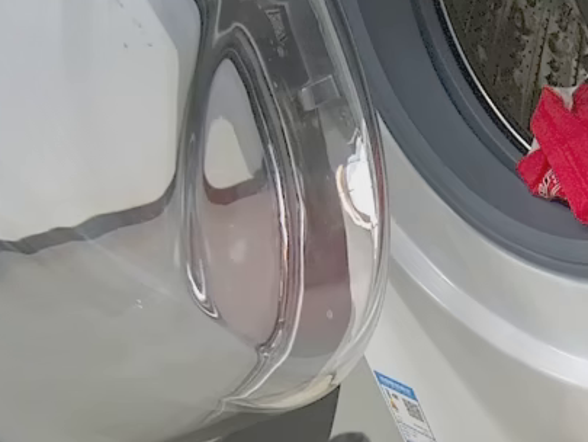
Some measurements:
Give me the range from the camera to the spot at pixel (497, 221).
49.7 centimeters.
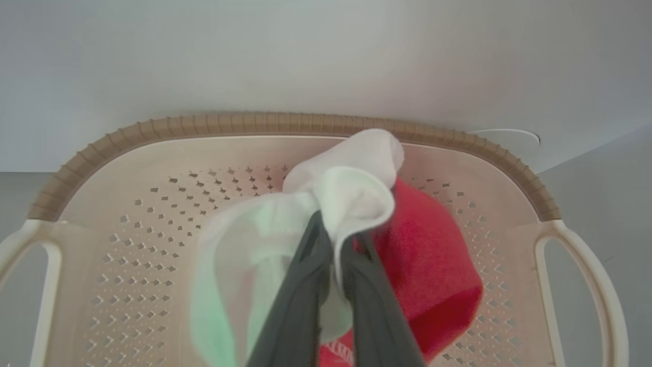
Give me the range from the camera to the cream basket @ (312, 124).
23.7 centimeters.
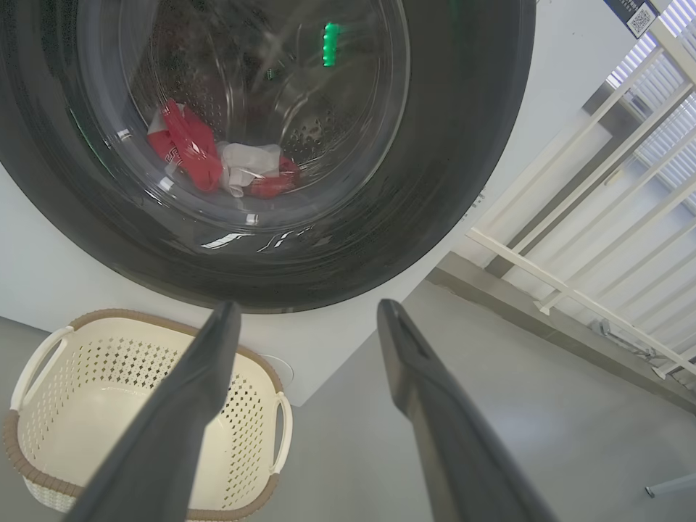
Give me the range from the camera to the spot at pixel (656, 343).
196.1 centimeters.
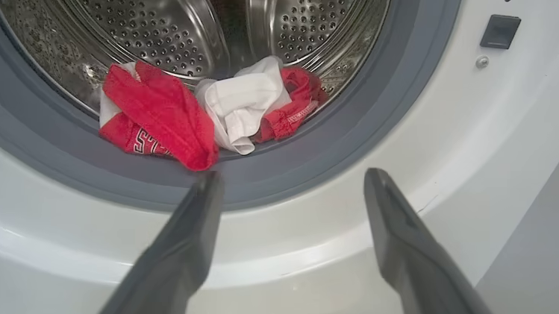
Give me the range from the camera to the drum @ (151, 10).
54.8 centimeters.
